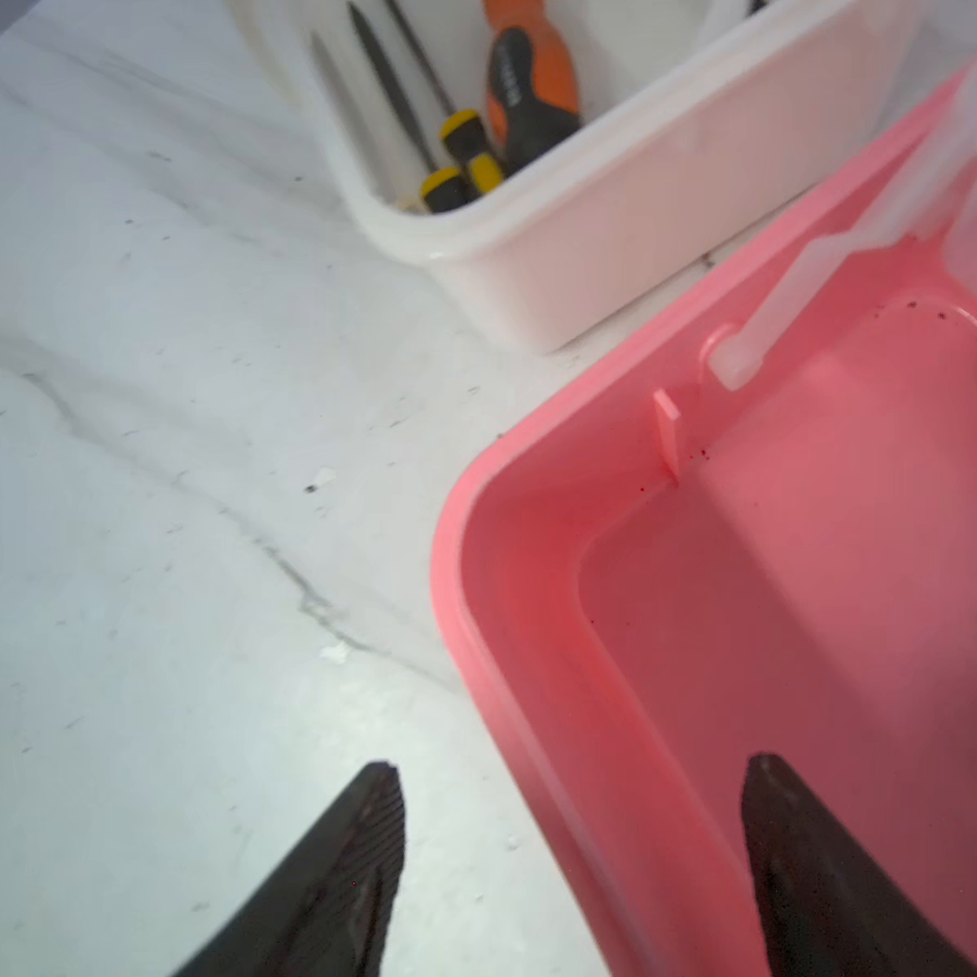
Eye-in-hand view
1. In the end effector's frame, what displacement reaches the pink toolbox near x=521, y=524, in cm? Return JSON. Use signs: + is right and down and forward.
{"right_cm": -1.2, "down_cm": -1.7, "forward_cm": 5.7}
